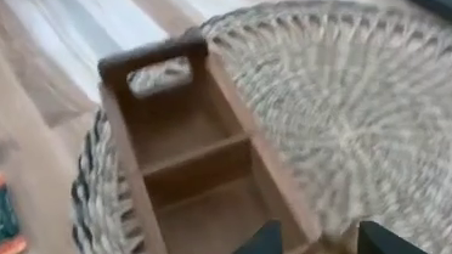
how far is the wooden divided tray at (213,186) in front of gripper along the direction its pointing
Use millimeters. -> about 129 millimeters
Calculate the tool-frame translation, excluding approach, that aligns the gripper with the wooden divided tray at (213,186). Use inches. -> 2.1 inches left, then 1.6 inches down
